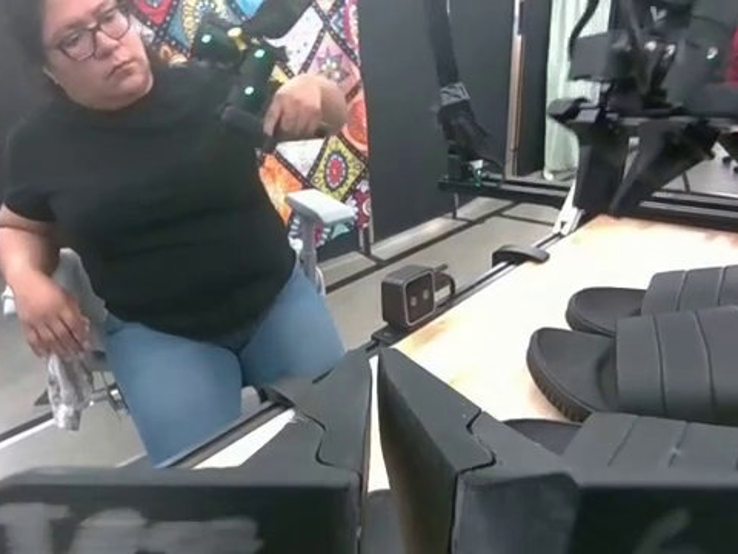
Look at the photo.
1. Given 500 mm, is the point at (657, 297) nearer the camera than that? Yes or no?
Yes.
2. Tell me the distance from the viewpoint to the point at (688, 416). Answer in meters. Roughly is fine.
From where the picture was taken, the point at (688, 416) is about 0.29 m away.
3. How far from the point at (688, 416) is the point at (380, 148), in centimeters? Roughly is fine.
Going straight from the point at (380, 148) to the point at (688, 416) covers 248 cm.
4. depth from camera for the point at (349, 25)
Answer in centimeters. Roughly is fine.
From where the picture was taken, the point at (349, 25) is about 227 cm away.
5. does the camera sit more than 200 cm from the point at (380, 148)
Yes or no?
Yes.
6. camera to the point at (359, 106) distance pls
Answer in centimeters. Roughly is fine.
Along the camera's viewing axis, the point at (359, 106) is 245 cm out.
